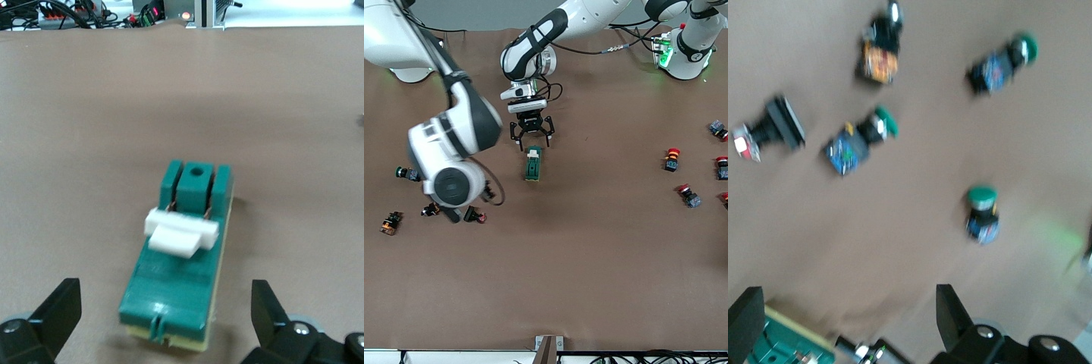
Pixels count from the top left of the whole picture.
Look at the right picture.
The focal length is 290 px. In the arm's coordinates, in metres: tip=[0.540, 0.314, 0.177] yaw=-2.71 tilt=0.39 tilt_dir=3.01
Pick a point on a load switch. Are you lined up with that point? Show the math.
Load switch: pixel (789, 344)
Where the gripper would land: (805, 189)
Offset right in the picture ≈ -0.038 m
Offset up in the picture ≈ -0.166 m
Picture right, in the arm's axes = (cos(yaw), sin(yaw)) = (cos(-2.71), sin(-2.71)) = (-0.908, -0.418)
Picture up, in the arm's axes = (-sin(yaw), cos(yaw)) = (0.418, -0.908)
Move = offset right · picture right + offset up · picture up = -0.038 · (-0.908, -0.418) + (-0.166) · (0.418, -0.908) = (-0.035, 0.167) m
Target = tip + move = (0.540, 0.314) + (-0.035, 0.167) = (0.505, 0.481) m
Length of the move = √((-0.035)² + 0.167²) = 0.171 m
Lined up (within 0.02 m)? 0.171 ≥ 0.02, so no
